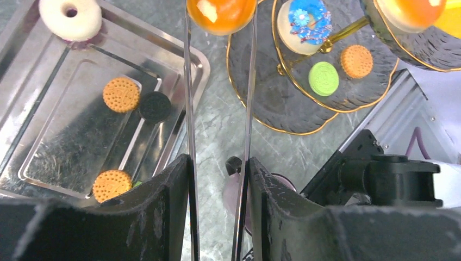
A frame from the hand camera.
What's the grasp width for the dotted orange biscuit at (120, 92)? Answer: 4.9 cm.
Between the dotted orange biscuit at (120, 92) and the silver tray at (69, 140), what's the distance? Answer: 9.3 cm.
